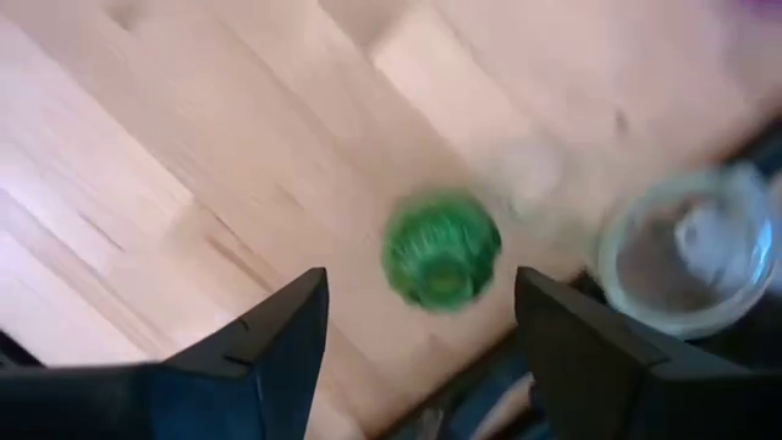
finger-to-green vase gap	87 millimeters
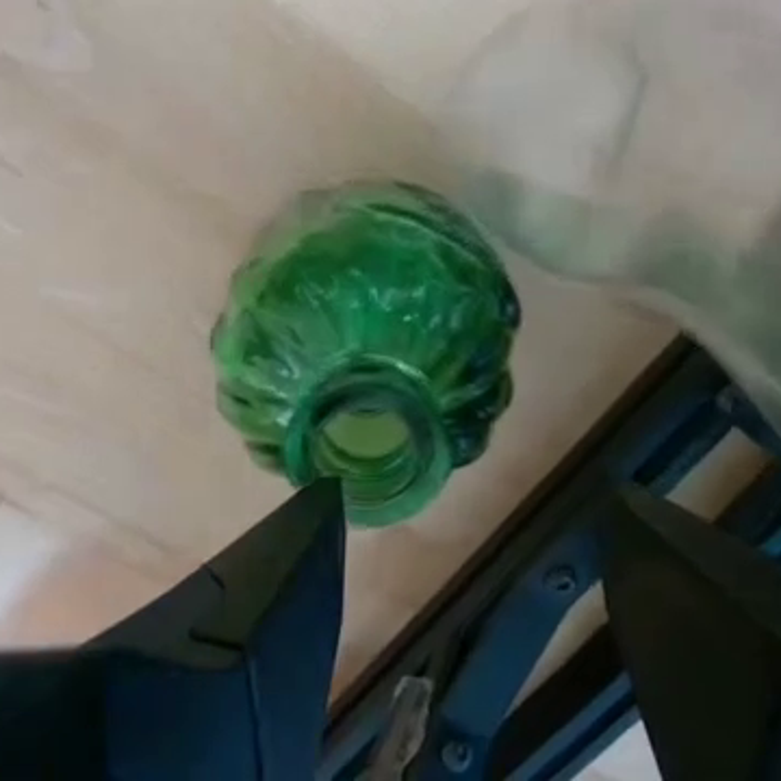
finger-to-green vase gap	39 millimeters
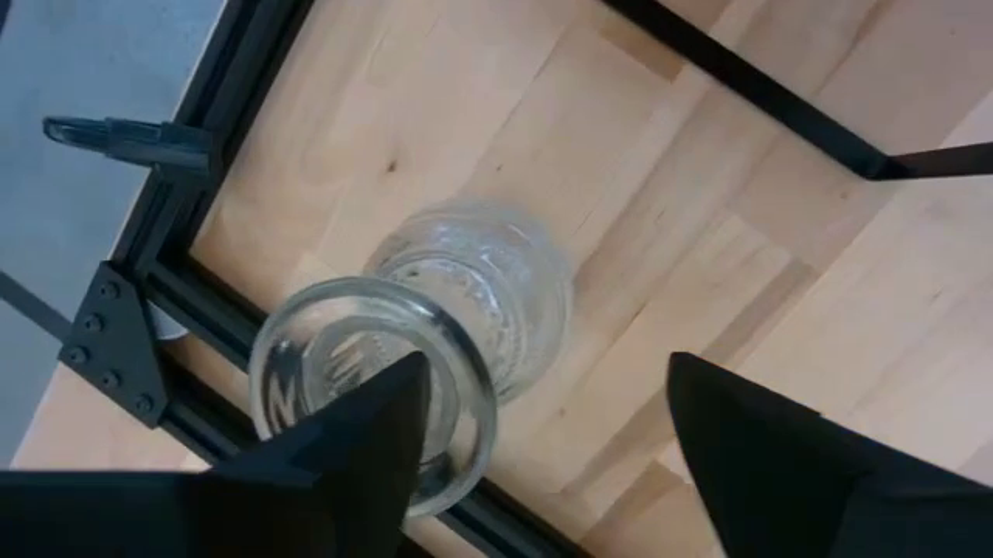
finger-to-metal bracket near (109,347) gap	236 millimeters
